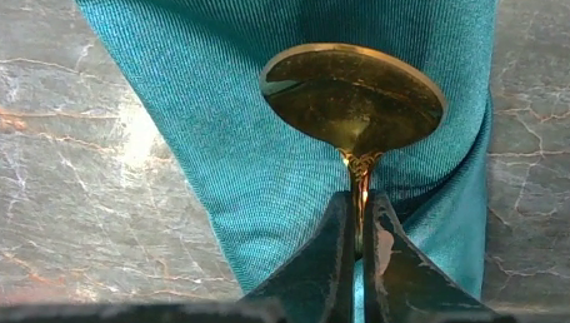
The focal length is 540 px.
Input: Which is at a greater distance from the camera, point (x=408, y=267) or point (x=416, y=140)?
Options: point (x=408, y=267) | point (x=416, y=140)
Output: point (x=416, y=140)
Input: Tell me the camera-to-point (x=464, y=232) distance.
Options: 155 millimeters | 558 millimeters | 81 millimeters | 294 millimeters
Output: 155 millimeters
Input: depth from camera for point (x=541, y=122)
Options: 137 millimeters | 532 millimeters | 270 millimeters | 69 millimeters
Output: 137 millimeters
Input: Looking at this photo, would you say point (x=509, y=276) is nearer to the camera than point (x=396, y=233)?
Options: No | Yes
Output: No
